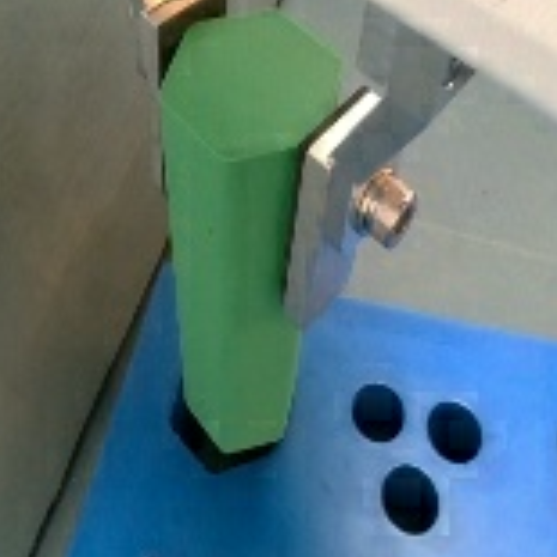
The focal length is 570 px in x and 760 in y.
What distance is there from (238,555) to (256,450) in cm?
2.9

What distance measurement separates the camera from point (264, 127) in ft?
0.389

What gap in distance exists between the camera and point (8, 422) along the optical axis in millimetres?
226

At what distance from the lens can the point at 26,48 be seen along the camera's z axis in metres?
0.265

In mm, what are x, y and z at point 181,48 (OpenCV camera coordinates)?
(-22, -40, 131)

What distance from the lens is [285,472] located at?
19.5 cm

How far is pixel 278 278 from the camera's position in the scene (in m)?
0.136

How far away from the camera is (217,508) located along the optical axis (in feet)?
0.617

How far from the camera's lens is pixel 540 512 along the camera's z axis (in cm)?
18.9

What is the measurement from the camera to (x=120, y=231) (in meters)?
0.288

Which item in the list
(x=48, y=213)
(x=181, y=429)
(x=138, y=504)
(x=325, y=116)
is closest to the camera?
(x=325, y=116)

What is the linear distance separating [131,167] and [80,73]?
0.043 m

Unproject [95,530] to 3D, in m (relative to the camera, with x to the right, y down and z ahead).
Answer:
(-0.063, 0.065, 0.184)

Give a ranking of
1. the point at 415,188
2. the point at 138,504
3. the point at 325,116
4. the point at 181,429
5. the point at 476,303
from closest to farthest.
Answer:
1. the point at 325,116
2. the point at 138,504
3. the point at 181,429
4. the point at 476,303
5. the point at 415,188

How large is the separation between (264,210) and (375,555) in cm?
10.4

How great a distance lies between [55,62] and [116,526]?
0.591ft

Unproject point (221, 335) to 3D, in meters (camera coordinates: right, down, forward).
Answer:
(-0.015, 0.011, 0.144)

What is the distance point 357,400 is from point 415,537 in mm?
44

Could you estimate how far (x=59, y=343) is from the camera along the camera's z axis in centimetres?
25.1

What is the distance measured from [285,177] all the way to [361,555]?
0.349 ft

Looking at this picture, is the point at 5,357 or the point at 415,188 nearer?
the point at 5,357

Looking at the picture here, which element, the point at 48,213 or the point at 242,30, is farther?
the point at 48,213

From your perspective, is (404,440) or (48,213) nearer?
(404,440)
